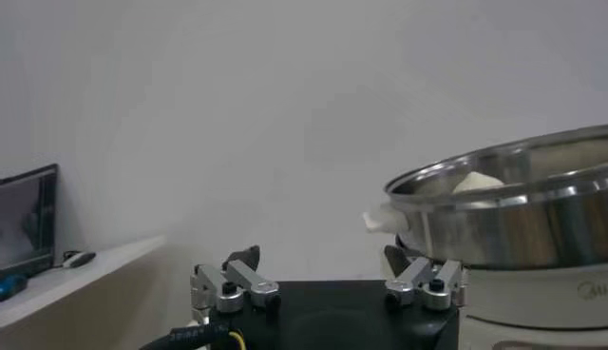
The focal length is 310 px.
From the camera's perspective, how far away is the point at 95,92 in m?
0.715

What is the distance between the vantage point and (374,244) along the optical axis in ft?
2.271

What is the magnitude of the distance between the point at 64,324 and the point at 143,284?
0.237 m

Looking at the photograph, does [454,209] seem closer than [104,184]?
Yes

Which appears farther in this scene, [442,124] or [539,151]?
[442,124]

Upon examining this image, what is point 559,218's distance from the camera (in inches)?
9.35

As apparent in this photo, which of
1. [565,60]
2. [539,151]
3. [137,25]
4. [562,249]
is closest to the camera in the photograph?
[562,249]

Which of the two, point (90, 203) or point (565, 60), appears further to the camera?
point (90, 203)

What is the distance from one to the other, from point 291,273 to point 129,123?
505 millimetres

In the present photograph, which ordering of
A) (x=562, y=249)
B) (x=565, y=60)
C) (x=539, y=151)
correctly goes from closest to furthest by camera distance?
(x=562, y=249)
(x=539, y=151)
(x=565, y=60)

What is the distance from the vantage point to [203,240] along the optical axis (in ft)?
2.350

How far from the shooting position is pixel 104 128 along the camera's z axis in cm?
71.9

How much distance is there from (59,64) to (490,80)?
960 mm

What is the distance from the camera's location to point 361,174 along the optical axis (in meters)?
0.676

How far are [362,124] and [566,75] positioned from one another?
419 mm

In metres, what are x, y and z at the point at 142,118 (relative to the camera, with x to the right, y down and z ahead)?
(-0.377, -0.136, 0.708)

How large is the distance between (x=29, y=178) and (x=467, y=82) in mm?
1014

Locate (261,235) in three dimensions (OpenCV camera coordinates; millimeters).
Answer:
(-102, 129, 705)

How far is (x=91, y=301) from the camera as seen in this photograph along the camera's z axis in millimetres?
751

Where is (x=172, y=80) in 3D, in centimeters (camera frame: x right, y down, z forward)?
(-30.2, -21.8, 69.6)

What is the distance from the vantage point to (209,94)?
0.691 m

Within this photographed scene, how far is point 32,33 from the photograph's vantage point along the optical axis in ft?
2.360

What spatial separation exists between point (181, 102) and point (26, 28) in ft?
1.354
